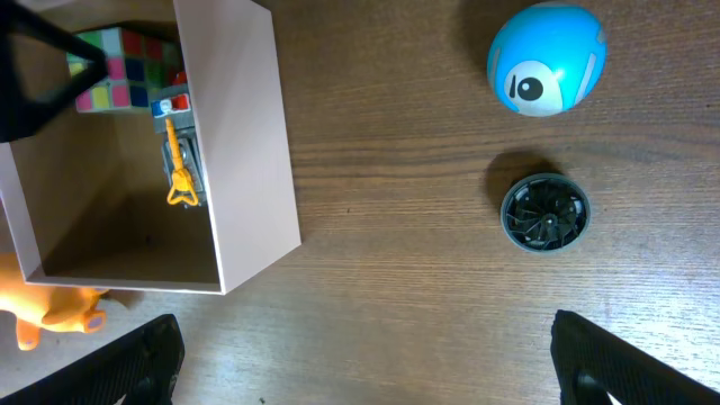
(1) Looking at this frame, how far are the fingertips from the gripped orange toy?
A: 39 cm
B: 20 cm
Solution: A
